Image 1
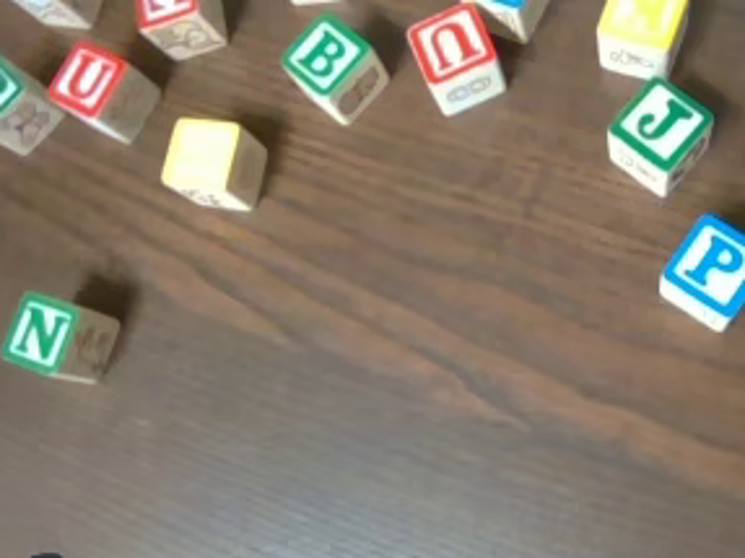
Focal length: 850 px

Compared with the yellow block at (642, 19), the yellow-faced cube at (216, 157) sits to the left in the photo.
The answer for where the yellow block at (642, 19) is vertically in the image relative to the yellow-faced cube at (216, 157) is up.
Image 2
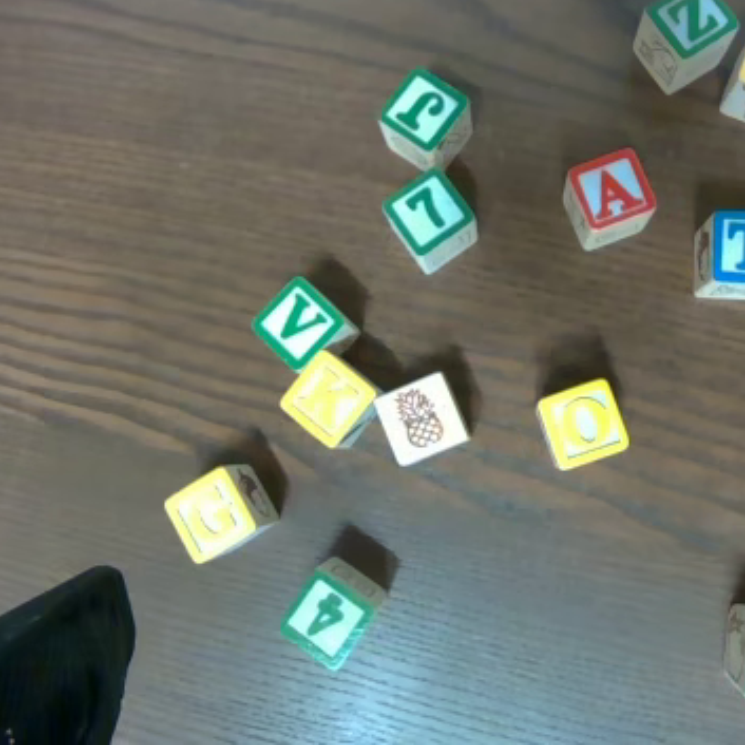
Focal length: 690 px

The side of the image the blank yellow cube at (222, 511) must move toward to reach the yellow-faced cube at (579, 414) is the right.
